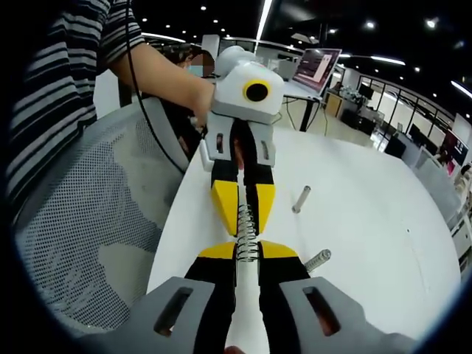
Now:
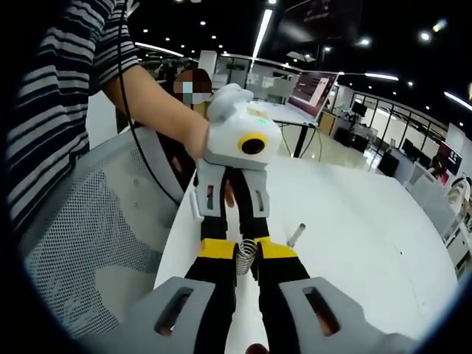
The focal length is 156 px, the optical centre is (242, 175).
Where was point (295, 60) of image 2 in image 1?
[300, 41]
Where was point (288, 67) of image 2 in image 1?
[293, 49]
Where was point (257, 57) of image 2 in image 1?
[260, 40]
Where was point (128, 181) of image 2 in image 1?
[135, 149]
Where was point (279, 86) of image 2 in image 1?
[284, 68]
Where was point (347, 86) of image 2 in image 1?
[354, 69]
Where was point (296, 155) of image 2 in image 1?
[301, 130]
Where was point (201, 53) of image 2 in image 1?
[203, 37]
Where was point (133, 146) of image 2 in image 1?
[140, 115]
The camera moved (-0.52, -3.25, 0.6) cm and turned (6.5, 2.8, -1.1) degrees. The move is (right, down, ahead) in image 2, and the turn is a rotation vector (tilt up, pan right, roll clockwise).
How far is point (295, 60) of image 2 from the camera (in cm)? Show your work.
Match in image 1: (300, 41)
Lens distortion: too large to triangulate
Depth by eye ≈ 446.0 cm
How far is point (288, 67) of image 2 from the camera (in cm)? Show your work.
Match in image 1: (293, 49)
Lens distortion: too large to triangulate
Depth by eye ≈ 471.3 cm
